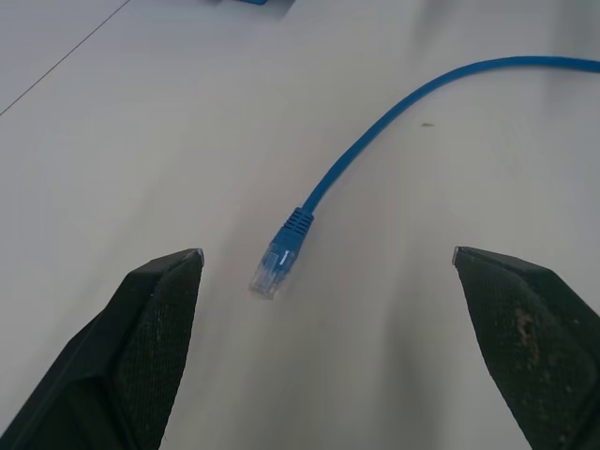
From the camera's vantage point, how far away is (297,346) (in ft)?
0.473

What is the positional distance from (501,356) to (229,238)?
120 millimetres

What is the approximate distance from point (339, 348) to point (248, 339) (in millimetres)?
35

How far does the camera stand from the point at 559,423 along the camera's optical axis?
0.203 feet

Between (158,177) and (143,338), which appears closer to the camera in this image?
(143,338)

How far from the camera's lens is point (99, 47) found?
9.82 inches

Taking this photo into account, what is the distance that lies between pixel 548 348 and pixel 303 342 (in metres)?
0.095

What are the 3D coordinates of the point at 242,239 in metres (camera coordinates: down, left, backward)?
(0.006, 0.026, -0.168)

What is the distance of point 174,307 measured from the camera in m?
0.079

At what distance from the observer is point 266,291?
0.151 meters

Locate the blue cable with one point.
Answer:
(387, 116)

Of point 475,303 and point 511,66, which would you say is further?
point 511,66

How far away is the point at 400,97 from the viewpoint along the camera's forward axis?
0.657ft

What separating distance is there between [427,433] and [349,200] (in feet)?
0.326

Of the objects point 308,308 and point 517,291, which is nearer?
point 517,291

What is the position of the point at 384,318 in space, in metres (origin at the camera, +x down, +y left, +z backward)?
(0.036, -0.034, -0.147)

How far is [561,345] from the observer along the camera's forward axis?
0.201 feet

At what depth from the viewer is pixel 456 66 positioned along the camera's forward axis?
0.681ft
